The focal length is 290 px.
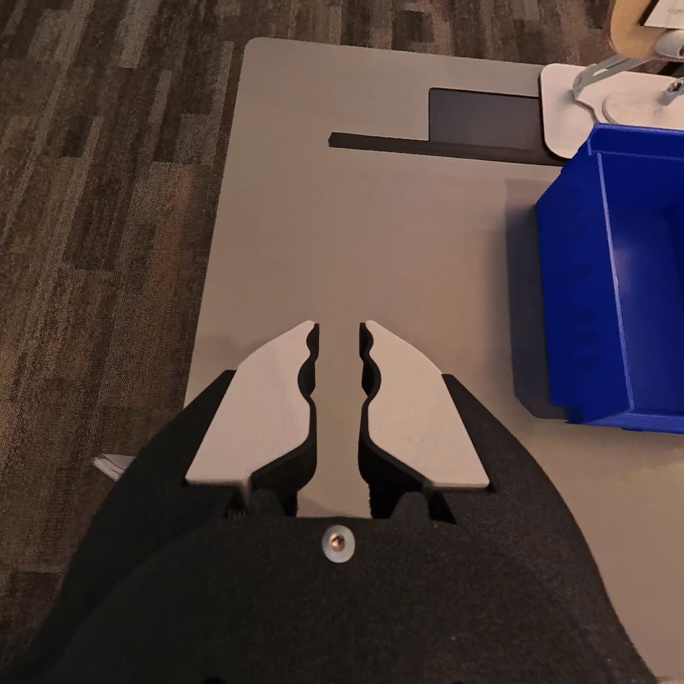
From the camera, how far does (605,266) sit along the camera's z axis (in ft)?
0.855

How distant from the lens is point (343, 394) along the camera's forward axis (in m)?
0.321

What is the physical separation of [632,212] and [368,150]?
14.38 inches

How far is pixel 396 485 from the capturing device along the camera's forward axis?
0.069 meters

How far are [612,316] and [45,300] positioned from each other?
61.45 inches

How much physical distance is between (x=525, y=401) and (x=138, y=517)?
0.370m

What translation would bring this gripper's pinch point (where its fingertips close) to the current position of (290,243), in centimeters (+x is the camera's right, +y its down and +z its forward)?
(-6.3, -11.4, 21.2)

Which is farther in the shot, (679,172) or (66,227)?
(66,227)

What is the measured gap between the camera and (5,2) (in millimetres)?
1370

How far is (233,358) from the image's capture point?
1.062 feet

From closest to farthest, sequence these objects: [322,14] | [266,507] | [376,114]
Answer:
1. [266,507]
2. [376,114]
3. [322,14]

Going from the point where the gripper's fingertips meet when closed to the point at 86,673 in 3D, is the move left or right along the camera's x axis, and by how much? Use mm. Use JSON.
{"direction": "left", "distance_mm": 31}

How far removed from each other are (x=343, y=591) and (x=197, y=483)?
0.121 feet

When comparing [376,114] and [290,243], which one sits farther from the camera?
[376,114]

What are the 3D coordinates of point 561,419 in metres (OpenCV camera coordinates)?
(0.249, 0.088, 0.325)

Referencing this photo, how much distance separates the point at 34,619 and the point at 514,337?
4.854ft

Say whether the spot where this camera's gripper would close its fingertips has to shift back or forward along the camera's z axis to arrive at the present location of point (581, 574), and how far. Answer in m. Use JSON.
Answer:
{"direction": "back", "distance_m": 0.095}

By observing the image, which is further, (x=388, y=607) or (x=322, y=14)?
(x=322, y=14)

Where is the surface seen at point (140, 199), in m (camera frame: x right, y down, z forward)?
(-0.815, -0.576, 1.161)

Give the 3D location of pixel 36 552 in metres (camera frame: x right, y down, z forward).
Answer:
(-0.943, 0.649, 0.886)

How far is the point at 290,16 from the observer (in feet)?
4.627

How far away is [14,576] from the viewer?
87.1 cm

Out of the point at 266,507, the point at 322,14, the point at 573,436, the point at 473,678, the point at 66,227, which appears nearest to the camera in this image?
the point at 473,678

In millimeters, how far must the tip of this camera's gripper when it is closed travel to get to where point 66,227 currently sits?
1522

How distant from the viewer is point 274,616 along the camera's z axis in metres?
0.041

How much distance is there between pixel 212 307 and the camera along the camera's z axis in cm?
33.5

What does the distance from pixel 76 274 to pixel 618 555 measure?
1.582 m
